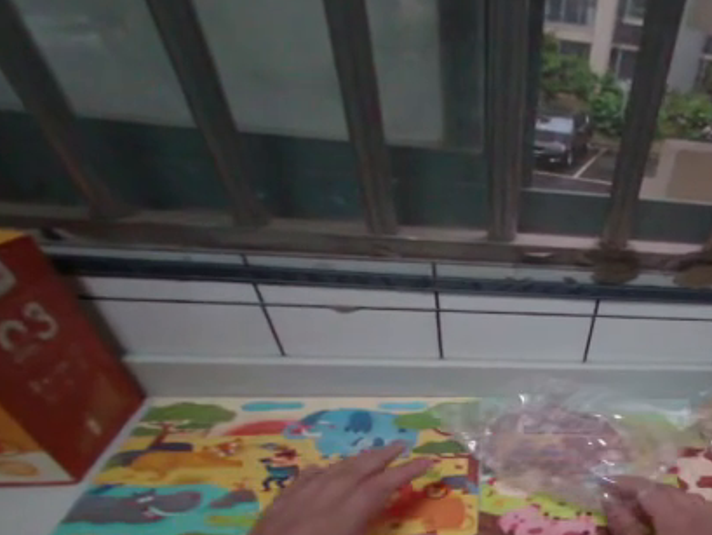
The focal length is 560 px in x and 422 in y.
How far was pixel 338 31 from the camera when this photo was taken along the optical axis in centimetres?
45.4

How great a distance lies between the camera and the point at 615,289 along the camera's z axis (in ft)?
1.61

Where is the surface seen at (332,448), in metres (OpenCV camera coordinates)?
(-0.030, 0.216, 0.530)

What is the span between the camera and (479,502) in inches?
17.09

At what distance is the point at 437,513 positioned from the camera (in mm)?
432

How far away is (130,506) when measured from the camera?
1.618 ft

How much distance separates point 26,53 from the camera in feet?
1.69

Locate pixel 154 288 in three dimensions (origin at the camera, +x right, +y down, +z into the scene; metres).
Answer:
(-0.152, 0.031, 0.573)

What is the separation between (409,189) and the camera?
0.63 m

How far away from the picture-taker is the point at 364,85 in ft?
1.54

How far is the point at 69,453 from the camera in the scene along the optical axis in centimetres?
53.0

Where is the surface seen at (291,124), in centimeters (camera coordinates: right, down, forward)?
(-4.0, -15.4, 60.7)
